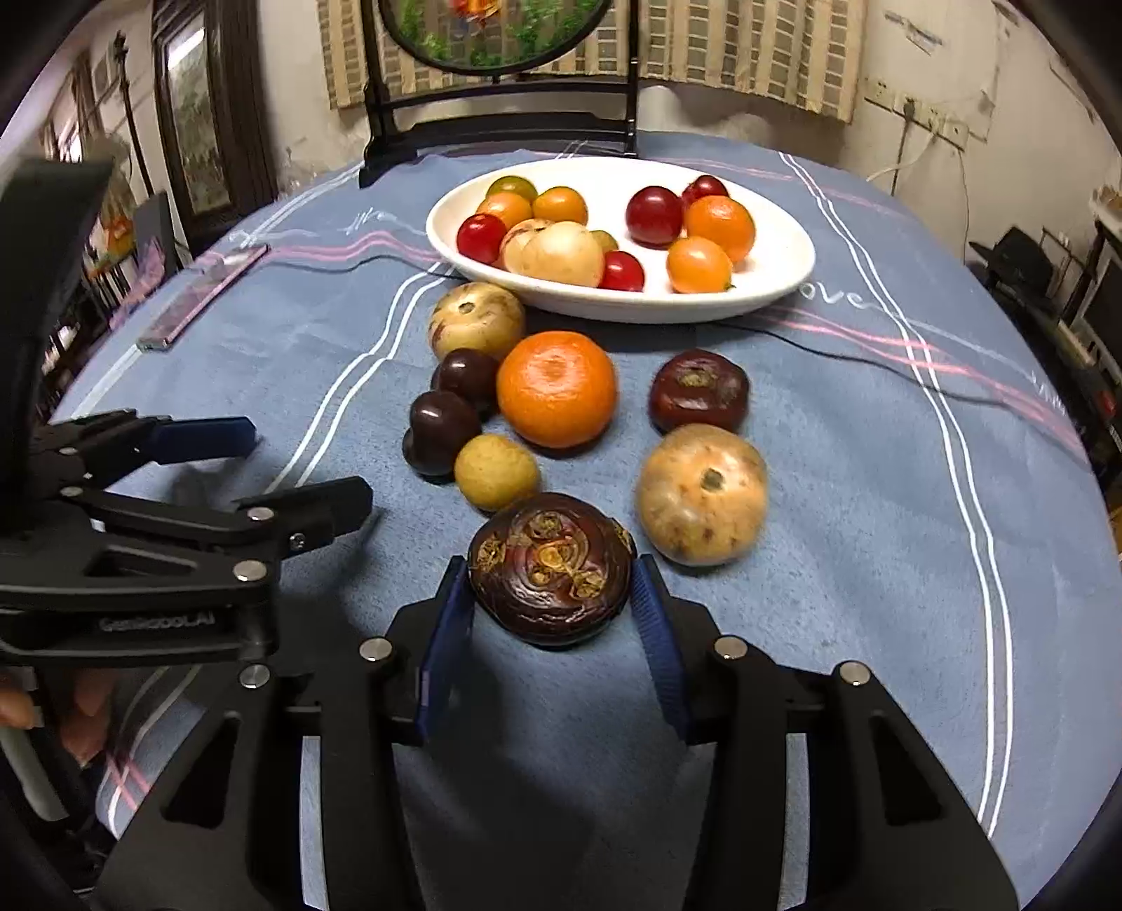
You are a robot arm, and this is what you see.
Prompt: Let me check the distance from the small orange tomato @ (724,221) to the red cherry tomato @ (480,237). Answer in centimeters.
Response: 14.2

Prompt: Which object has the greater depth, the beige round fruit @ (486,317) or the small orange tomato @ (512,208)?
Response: small orange tomato

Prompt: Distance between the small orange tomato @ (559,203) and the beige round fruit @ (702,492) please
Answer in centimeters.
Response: 20.9

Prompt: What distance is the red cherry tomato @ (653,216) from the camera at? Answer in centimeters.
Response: 23.7

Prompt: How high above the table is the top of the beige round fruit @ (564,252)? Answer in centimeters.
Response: 4.7

